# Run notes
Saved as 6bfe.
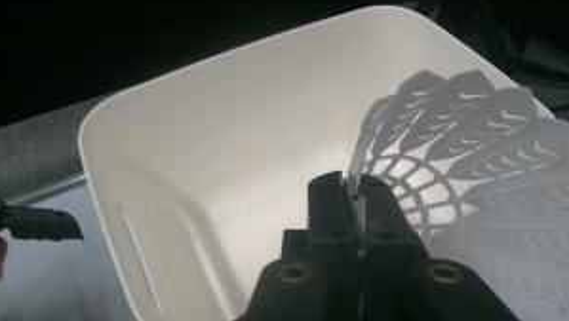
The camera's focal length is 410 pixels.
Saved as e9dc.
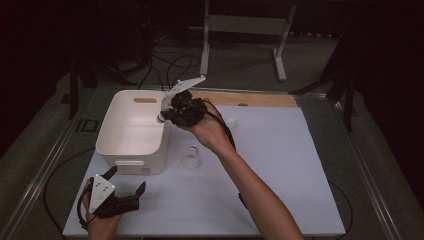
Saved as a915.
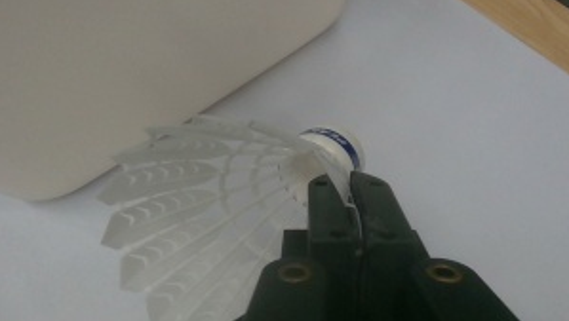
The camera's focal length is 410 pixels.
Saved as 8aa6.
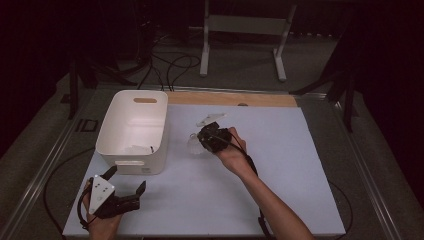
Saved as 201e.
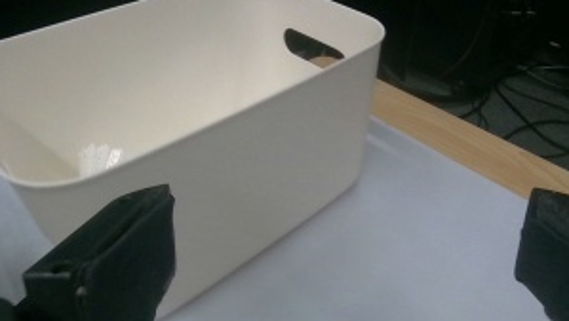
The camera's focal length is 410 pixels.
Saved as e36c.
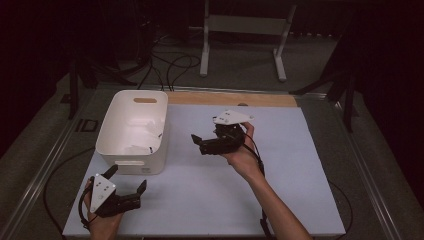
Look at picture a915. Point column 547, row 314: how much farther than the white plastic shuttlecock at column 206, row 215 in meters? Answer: Approx. 0.046 meters.
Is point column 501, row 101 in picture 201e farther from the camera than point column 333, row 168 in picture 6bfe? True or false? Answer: True.
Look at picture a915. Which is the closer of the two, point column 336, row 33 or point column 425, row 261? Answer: Point column 425, row 261.
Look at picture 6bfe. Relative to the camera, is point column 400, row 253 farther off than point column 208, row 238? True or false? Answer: False.
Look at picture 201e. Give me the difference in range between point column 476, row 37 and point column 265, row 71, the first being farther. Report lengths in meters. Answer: Approx. 0.948 meters.
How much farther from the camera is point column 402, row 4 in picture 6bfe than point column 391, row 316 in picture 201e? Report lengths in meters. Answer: 1.279 meters.
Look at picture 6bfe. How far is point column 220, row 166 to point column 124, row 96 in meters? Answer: Approx. 0.110 meters.
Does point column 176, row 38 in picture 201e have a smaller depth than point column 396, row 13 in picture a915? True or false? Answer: False.
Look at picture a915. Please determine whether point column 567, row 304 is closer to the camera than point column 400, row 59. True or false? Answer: True.
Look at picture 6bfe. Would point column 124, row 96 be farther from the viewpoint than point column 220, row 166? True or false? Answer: False.
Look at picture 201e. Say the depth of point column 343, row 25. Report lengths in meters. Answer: Approx. 0.333 meters.
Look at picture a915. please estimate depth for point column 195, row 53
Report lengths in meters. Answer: Approx. 0.202 meters.
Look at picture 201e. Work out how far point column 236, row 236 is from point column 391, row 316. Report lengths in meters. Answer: Approx. 0.123 meters.
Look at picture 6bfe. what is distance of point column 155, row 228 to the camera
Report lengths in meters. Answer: Approx. 0.315 meters.
